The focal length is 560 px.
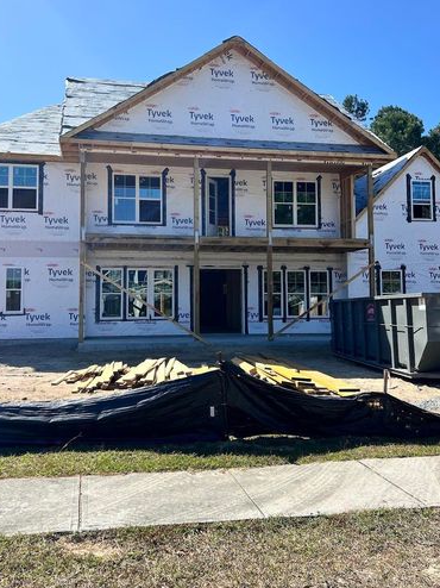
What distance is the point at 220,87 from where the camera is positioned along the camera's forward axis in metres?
19.0

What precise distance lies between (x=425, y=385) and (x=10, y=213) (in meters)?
13.9

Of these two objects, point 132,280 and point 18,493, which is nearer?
point 18,493

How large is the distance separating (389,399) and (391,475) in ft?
4.90

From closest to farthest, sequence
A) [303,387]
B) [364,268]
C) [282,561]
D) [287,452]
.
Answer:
[282,561] < [287,452] < [303,387] < [364,268]

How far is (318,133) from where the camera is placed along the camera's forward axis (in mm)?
19493

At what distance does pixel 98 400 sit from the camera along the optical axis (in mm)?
6744

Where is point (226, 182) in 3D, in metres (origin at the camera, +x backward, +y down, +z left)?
(-20.11, -4.03, -0.24)

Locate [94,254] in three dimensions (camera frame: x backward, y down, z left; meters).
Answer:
(-19.03, -1.37, 4.28)

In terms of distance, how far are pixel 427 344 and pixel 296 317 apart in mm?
9727

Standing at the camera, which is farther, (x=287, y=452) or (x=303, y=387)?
(x=303, y=387)

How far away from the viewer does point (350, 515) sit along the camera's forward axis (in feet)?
15.5

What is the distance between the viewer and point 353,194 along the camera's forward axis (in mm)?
20664

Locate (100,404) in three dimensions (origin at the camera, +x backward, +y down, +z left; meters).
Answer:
(-6.68, 1.30, 1.41)

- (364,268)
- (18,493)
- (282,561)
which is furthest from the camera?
(364,268)

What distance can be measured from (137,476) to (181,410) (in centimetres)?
117

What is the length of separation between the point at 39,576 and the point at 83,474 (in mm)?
2025

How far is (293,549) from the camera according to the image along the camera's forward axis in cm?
414

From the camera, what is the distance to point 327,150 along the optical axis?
18336 millimetres

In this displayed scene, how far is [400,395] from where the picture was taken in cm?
996

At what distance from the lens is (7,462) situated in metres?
6.05

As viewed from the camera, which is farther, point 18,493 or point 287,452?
point 287,452

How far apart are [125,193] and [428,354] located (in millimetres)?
12070
